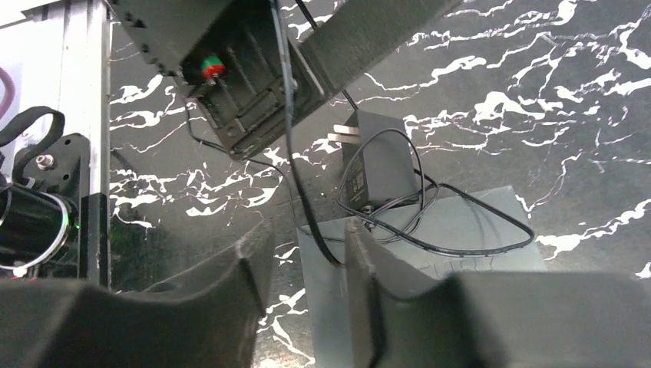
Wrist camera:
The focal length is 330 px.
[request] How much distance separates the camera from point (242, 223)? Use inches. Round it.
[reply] Around 11in.
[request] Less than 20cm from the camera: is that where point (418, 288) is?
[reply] Yes.
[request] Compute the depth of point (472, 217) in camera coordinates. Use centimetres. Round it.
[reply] Around 26cm.
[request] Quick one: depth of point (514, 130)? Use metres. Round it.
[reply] Around 0.28m.
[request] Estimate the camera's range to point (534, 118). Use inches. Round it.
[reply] Around 11in.
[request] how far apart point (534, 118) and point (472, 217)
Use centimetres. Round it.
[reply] Around 11cm.
